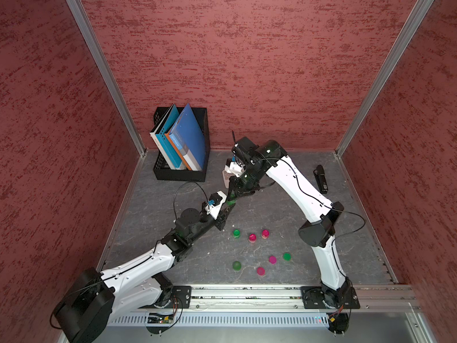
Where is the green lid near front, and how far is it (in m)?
(237, 265), 0.826 m
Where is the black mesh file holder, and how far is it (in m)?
(162, 171), 1.097 m
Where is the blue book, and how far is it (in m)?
(186, 133), 0.924 m
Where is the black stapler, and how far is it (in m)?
(319, 173), 1.101 m
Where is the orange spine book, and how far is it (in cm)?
(188, 167), 102.0 cm
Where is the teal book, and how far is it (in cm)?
(162, 137), 88.8 cm
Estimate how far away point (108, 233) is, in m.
0.948
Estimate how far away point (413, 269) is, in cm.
76.7
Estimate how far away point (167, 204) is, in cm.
100.0
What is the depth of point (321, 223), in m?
0.494
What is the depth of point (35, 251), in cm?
59.4
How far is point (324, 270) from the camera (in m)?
0.632
